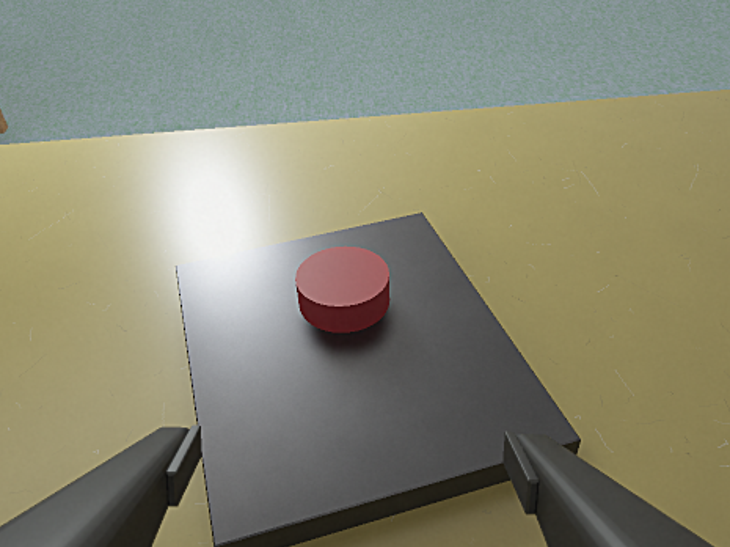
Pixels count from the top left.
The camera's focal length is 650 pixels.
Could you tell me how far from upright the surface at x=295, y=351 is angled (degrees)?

90°.

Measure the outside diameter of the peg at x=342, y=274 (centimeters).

4cm.

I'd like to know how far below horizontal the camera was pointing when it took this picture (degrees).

39°.

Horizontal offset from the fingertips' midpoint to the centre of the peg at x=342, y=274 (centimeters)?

12cm.

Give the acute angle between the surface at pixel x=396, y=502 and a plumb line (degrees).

1°.

